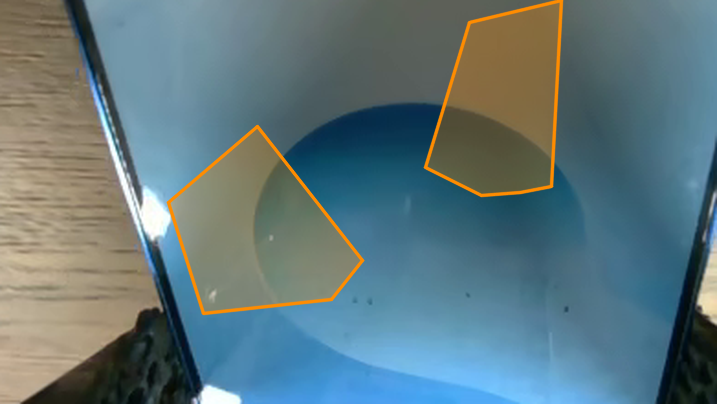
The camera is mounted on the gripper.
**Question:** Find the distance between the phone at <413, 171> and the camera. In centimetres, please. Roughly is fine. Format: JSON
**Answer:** {"answer_cm": 7}

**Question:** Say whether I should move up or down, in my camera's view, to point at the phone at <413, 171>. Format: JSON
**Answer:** {"answer": "up"}

